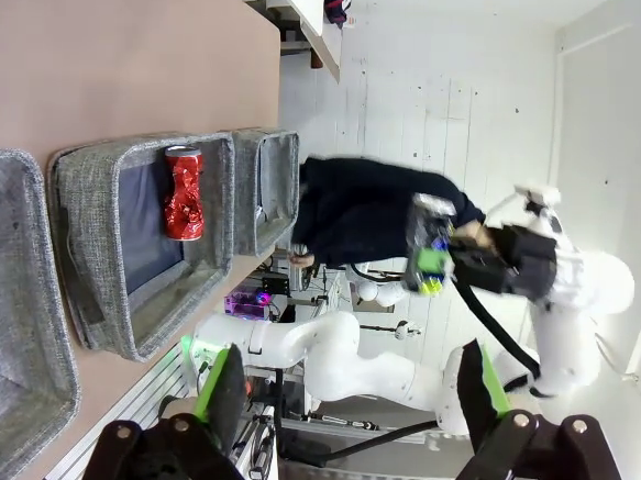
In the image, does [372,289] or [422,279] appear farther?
[372,289]

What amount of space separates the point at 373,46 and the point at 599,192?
2.226 m

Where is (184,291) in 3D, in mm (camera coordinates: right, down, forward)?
(-189, 71, 530)

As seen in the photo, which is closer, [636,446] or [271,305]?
[636,446]

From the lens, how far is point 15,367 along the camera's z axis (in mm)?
270

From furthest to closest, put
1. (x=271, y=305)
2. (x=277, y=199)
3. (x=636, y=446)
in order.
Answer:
(x=271, y=305), (x=636, y=446), (x=277, y=199)

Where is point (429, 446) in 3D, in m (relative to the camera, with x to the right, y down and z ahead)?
(0.970, 1.849, 3.157)

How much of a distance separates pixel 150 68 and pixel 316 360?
65.1 centimetres

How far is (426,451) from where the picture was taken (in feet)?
10.171

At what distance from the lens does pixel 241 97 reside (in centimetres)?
76.2

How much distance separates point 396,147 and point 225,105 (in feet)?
9.442

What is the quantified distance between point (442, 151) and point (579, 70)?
1411 mm

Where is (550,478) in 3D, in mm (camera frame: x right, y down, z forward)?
(65, 67, 85)

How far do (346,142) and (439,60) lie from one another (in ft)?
3.640

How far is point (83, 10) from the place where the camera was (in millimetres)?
316

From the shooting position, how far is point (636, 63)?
5.551 feet

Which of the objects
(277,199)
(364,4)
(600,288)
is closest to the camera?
(600,288)

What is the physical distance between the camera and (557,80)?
289.9 centimetres

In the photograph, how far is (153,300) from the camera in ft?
1.649

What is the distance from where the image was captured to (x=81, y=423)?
0.367 m

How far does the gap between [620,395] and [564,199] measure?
1721mm

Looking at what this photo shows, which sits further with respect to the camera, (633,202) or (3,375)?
(633,202)

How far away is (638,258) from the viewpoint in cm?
175.2
